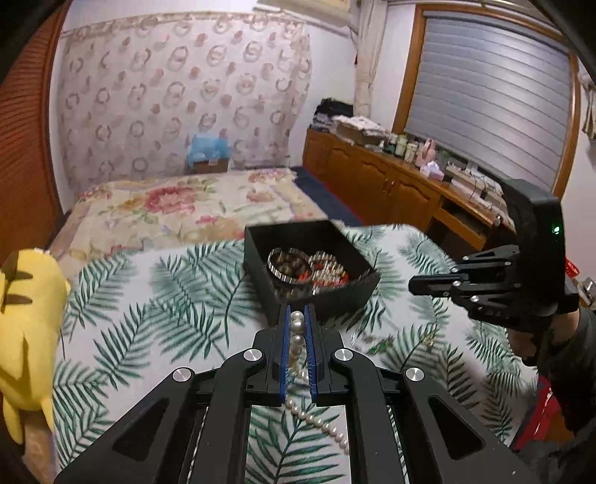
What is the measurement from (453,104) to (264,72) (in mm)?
1601

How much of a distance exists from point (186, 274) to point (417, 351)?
31.0 cm

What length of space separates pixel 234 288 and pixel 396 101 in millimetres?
2146

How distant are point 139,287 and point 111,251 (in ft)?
1.960

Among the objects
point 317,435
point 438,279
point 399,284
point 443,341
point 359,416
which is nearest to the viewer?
point 359,416

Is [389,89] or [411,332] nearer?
[411,332]

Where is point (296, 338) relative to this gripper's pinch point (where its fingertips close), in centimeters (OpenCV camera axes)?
(-0.1, 1.2, -1.1)

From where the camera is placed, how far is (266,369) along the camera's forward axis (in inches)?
2.99

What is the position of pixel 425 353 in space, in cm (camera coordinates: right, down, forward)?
(16.0, 12.5, 23.6)

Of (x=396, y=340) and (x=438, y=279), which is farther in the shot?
(x=396, y=340)

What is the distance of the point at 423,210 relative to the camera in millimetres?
1256

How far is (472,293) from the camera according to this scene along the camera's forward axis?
0.151 meters

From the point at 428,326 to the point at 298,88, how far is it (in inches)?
87.42

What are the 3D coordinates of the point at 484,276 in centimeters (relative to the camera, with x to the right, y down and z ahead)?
(18.9, 2.3, 17.5)

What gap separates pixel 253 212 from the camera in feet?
3.240

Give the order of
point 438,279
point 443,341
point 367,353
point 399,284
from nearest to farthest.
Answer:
point 438,279 → point 367,353 → point 443,341 → point 399,284

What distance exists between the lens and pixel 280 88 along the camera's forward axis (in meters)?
1.676

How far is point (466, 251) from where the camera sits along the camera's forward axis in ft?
4.150

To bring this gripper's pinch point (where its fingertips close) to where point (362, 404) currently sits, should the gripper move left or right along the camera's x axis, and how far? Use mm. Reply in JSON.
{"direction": "right", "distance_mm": 19}

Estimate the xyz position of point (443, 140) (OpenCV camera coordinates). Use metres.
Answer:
(1.156, -0.899, 1.391)

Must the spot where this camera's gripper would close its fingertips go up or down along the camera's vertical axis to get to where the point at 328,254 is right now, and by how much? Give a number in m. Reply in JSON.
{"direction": "up", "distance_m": 0.034}

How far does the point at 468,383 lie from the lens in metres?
0.199

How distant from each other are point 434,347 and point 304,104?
90.67 inches

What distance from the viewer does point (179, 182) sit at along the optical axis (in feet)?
3.659

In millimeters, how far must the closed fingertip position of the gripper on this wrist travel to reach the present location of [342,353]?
54

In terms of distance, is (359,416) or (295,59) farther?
(295,59)

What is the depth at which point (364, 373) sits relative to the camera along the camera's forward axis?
6.8 centimetres
